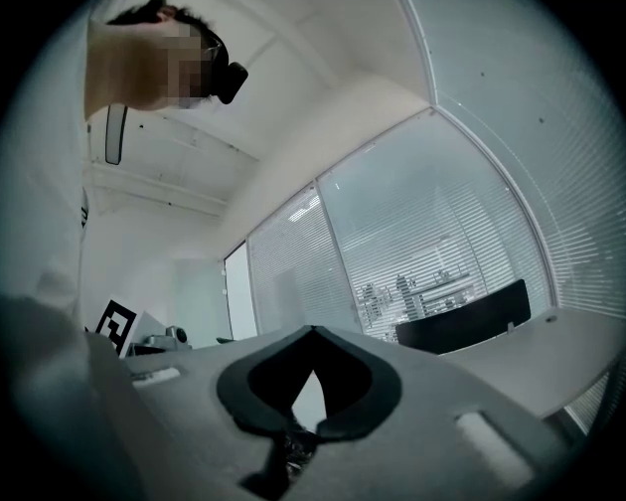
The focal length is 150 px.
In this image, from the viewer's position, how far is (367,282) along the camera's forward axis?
953 millimetres

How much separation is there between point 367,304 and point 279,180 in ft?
5.353

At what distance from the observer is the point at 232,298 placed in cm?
205.5

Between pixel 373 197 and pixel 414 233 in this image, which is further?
pixel 373 197

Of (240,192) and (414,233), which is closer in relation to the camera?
(414,233)

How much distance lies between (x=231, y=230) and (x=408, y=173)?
8.222 ft

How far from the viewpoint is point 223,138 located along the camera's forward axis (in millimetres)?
1736

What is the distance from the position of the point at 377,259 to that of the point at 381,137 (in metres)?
1.013

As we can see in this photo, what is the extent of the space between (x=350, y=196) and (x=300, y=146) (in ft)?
3.419

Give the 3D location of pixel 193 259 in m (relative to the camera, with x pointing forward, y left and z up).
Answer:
(2.063, 1.942, -0.160)

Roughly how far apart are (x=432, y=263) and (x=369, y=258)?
39.5 cm

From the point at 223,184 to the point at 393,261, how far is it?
2.902 m

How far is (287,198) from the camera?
1.527 m

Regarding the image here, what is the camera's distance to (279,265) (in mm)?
1476

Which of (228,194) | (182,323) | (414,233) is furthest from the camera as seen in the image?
(228,194)

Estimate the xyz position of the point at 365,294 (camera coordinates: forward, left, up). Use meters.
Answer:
(0.947, -0.346, -0.295)

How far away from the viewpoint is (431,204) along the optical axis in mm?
758

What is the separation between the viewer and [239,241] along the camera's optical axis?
2.057m

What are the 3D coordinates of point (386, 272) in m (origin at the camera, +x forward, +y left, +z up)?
(0.889, -0.461, -0.143)

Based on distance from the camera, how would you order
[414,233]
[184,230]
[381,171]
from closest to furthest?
[414,233] → [381,171] → [184,230]

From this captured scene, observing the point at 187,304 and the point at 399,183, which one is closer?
the point at 399,183

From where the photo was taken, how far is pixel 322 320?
43.58 inches

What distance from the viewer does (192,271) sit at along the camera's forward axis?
1979 mm
